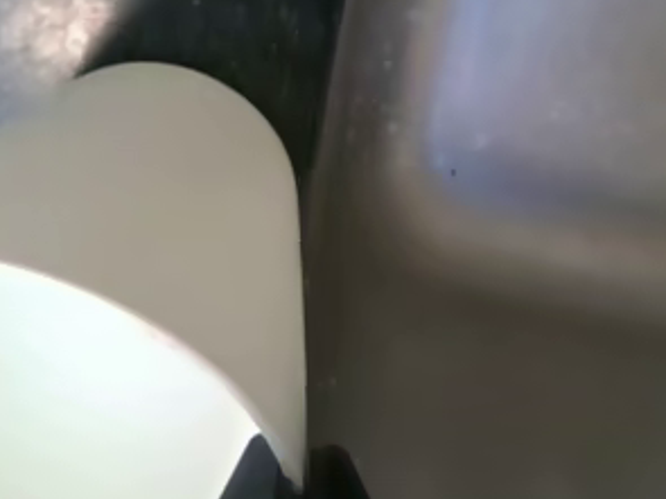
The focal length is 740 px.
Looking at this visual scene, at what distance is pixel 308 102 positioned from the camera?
13.9cm

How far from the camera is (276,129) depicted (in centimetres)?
14.2

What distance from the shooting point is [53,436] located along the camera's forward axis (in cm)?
11.8

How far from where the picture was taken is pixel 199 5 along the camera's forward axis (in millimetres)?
129

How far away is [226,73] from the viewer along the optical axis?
13.6 centimetres
